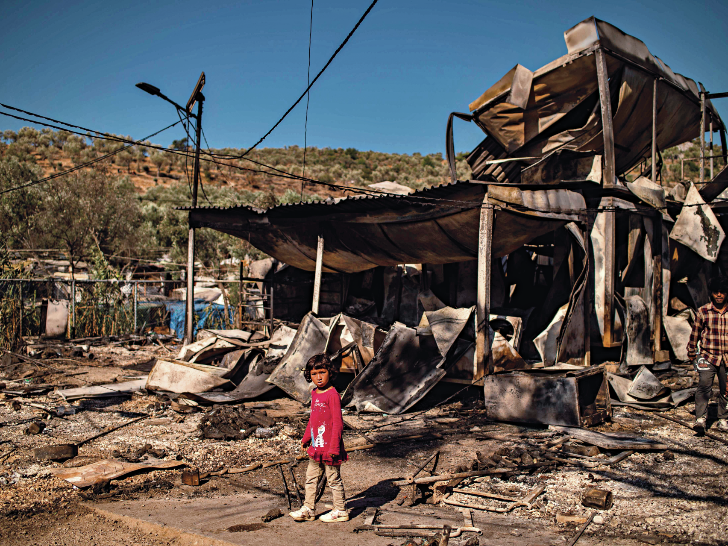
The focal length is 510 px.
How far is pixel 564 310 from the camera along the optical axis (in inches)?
371

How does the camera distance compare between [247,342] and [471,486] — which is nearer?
[471,486]

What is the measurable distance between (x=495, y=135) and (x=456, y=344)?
6.37 meters

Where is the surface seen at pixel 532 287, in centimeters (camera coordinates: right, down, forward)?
(396, 34, 1205)

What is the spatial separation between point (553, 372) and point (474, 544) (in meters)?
4.16

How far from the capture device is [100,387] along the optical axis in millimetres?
9466

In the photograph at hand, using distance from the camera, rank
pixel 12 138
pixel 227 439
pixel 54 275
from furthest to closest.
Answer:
pixel 12 138 > pixel 54 275 > pixel 227 439

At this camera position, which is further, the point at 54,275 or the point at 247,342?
the point at 54,275

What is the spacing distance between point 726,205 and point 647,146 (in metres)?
2.68

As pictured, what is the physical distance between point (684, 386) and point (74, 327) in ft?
50.6

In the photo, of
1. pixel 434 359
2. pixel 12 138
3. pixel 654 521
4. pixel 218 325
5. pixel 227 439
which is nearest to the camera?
pixel 654 521

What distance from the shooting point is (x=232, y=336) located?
11198 mm

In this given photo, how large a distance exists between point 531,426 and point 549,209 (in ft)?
11.7

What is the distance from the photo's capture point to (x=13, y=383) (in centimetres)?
969

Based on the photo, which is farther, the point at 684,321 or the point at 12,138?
the point at 12,138

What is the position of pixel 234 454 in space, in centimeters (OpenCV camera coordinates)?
(-160, 225, 626)

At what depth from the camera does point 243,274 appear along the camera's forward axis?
19.7m

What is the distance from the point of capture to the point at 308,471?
4.07m

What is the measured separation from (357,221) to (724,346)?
20.1 feet

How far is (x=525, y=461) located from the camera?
5.42 metres

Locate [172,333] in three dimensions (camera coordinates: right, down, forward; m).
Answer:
(-6.36, 2.01, 16.76)

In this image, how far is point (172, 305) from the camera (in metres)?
17.5

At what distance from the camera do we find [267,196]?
1213 inches
